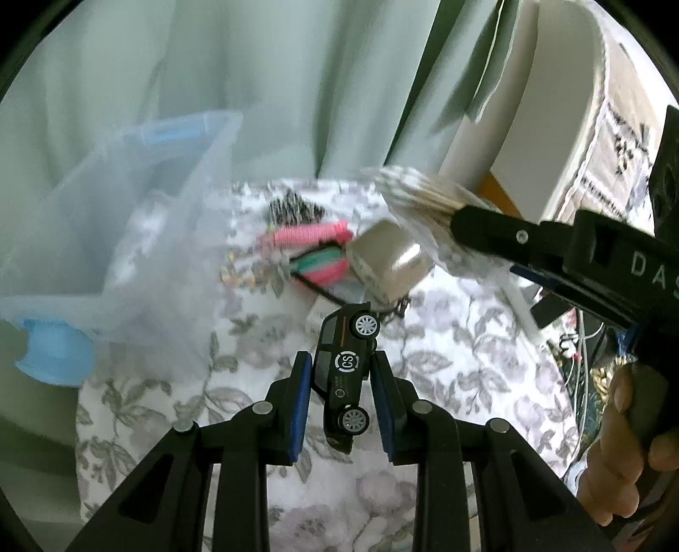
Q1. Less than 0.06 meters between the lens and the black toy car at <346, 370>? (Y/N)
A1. N

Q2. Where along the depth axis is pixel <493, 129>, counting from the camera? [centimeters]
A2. 35.0 centimeters

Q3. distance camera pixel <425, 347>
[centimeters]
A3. 27.9 centimeters

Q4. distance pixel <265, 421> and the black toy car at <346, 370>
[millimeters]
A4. 45 millimeters

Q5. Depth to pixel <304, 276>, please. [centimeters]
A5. 25.7 centimeters

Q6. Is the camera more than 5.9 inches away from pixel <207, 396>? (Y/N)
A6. Y

